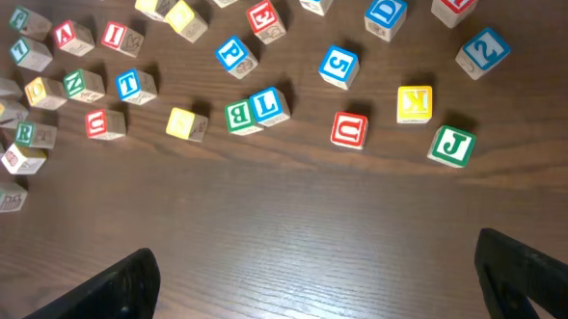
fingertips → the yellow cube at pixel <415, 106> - 229 mm.
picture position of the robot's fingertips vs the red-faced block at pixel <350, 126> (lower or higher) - Lower.
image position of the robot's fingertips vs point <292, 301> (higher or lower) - Higher.
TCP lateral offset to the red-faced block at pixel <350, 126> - Right: 42 mm.
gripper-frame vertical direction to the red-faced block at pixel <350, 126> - Down.
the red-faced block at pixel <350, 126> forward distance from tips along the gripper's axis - 211 mm.
